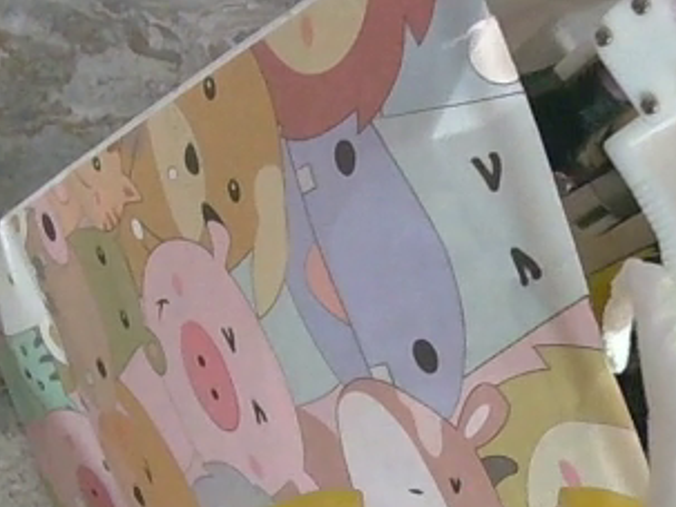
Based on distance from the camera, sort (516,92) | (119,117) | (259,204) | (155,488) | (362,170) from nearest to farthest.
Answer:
(516,92) → (362,170) → (259,204) → (155,488) → (119,117)

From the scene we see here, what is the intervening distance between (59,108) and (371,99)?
0.259 m

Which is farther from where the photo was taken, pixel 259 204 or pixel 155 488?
pixel 155 488

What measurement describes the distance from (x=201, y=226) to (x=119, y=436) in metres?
0.101

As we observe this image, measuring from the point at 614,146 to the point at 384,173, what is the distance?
0.130 feet

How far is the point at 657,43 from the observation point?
0.146 meters

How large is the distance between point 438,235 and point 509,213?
1.5 centimetres

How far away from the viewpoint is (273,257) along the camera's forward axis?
17.5 cm

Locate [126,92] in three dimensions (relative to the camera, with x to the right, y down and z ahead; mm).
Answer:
(-91, -70, 389)

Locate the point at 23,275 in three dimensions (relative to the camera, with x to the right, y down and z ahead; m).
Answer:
(-0.100, 0.007, 0.294)

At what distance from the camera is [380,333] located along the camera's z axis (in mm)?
156

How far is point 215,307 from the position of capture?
199 mm

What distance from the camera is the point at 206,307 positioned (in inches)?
7.97

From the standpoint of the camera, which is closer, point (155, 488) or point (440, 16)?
point (440, 16)

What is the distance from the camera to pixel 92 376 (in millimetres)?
271

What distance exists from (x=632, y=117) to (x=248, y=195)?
0.249 feet

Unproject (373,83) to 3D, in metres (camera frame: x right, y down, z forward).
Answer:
(0.006, -0.028, 0.142)

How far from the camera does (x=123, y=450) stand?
0.269m

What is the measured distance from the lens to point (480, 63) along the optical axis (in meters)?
0.125

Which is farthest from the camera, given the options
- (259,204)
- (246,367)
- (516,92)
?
(246,367)

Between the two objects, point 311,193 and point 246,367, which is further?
point 246,367

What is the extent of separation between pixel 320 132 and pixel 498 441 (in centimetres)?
6.1

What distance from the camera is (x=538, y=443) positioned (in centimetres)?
13.6
